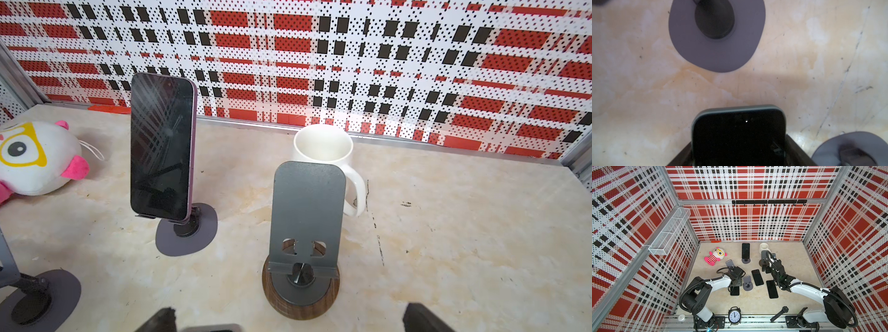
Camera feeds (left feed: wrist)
| claw tip to the empty wood-based stand at (300,241) distance | 13.5 centimeters |
| the grey round-based stand at (186,236) distance to camera | 32.2 centimeters |
| lateral correction for the grey round-based stand at (186,236) | left: 13.9 centimeters |
